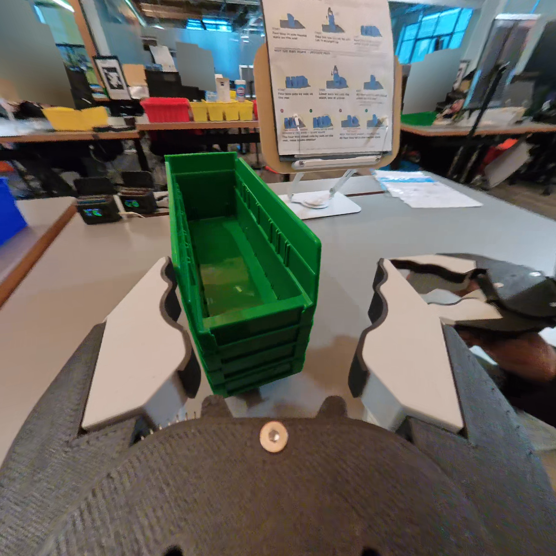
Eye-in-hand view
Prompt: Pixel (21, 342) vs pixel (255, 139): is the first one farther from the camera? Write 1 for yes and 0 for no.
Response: 0

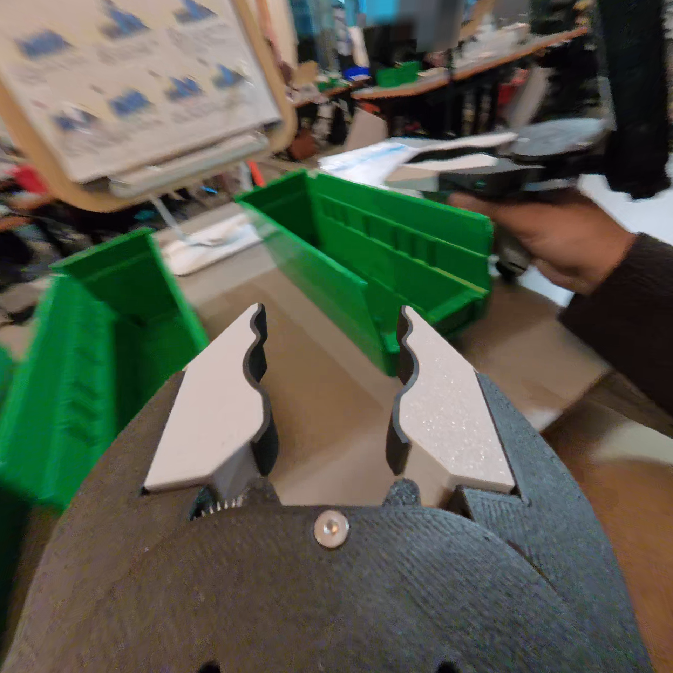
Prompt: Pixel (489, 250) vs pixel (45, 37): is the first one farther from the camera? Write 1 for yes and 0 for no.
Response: 0

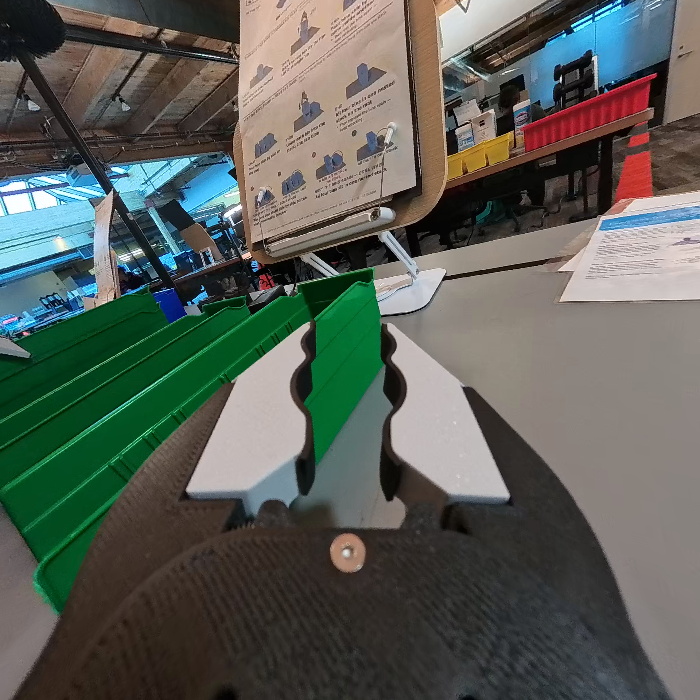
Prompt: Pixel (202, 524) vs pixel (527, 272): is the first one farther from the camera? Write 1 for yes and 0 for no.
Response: 0

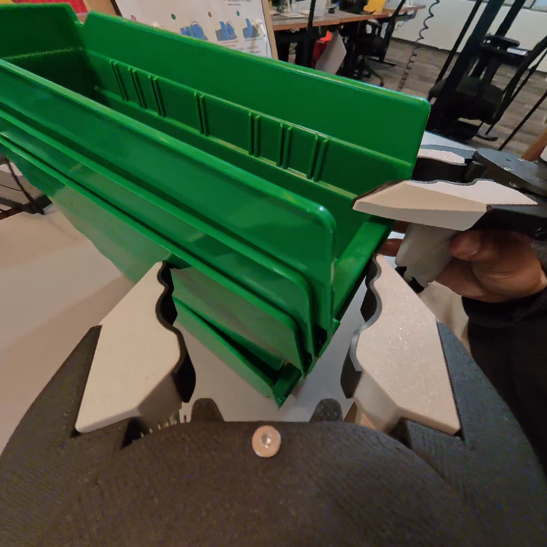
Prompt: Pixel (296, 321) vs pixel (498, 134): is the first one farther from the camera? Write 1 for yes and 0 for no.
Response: 0

